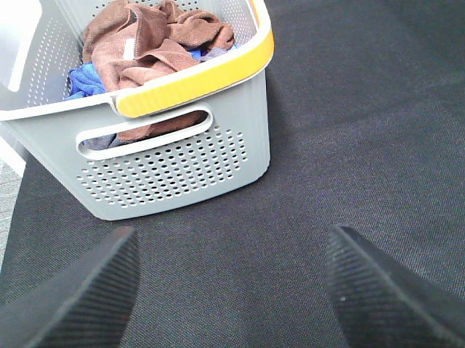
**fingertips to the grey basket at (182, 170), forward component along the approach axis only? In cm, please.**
approx. 24.1 cm

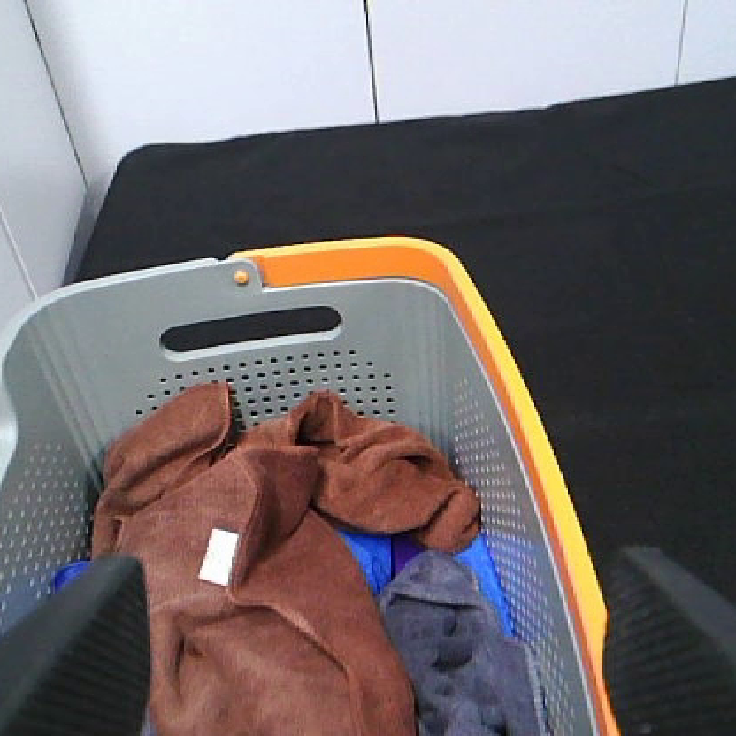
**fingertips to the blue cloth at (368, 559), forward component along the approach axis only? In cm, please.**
approx. 33.5 cm

